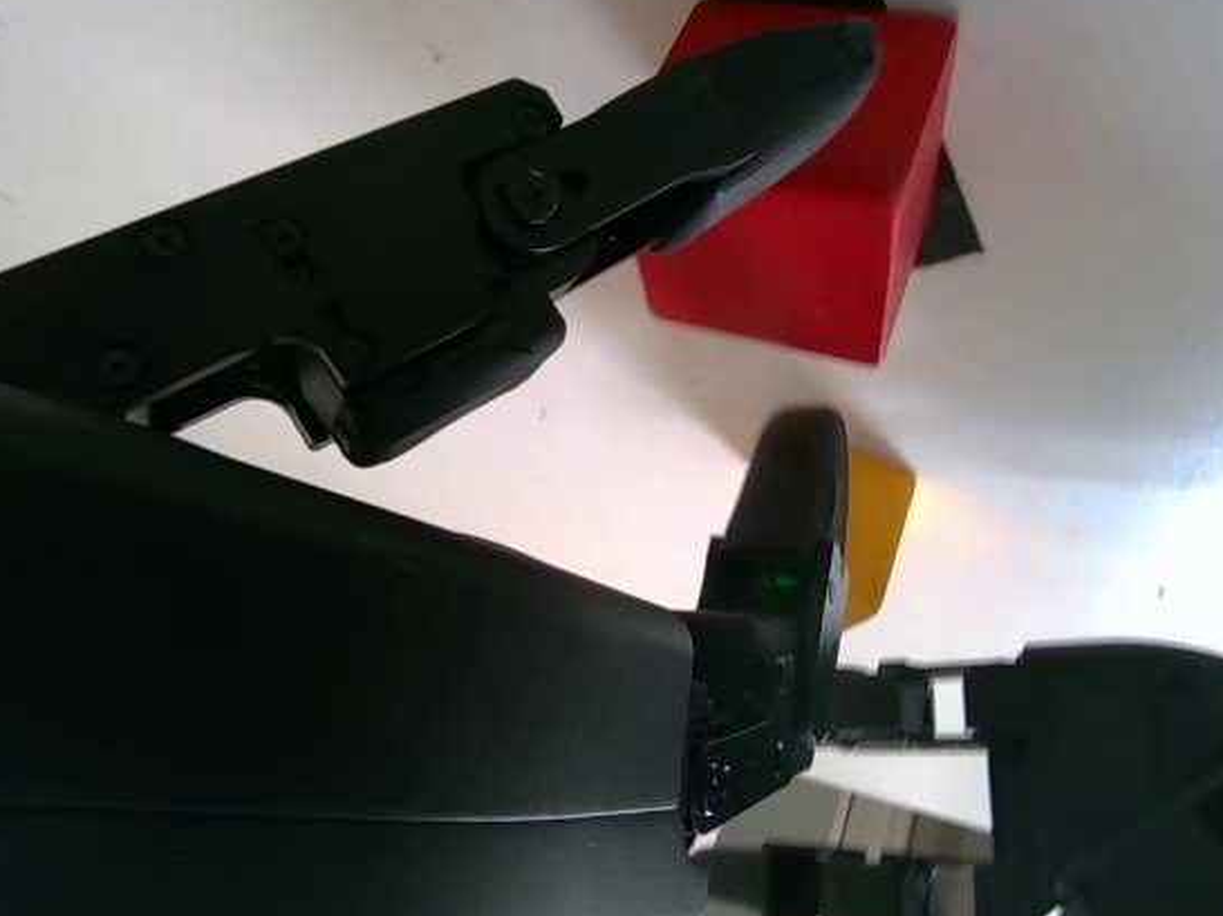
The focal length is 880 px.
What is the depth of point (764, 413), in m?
0.297
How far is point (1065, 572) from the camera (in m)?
0.302
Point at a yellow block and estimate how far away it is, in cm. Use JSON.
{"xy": [881, 489], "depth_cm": 28.5}
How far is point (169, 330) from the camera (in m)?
0.074
